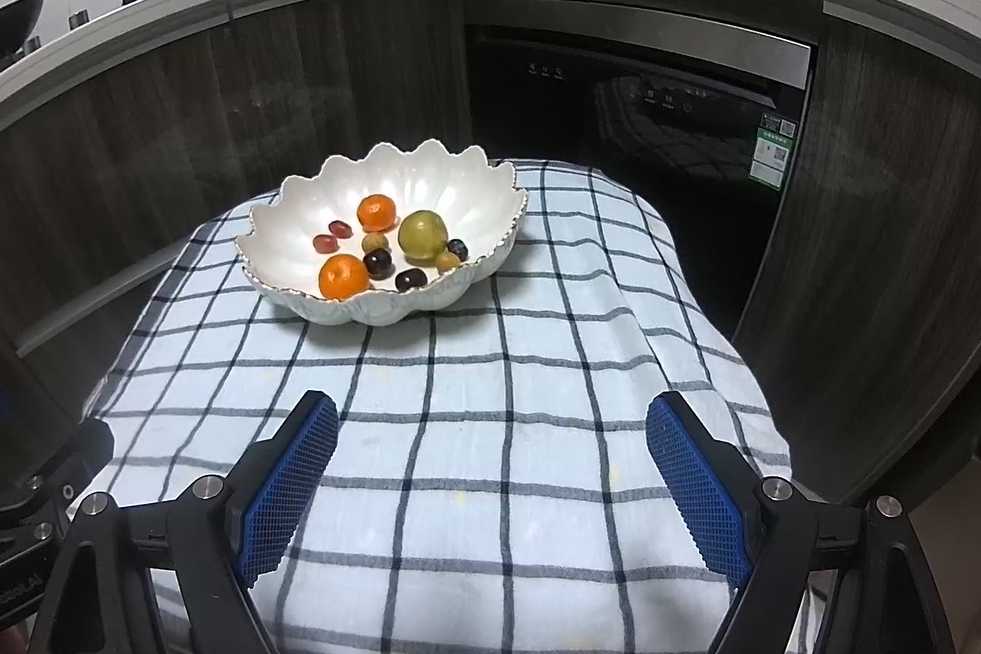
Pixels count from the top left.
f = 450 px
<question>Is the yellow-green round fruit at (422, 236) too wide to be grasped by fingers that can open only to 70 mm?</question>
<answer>nope</answer>
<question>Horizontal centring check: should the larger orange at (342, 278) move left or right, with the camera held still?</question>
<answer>right</answer>
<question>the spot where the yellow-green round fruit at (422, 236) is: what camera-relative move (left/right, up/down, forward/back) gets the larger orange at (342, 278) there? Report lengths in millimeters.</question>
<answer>right 64 mm, then up 38 mm, then forward 41 mm</answer>
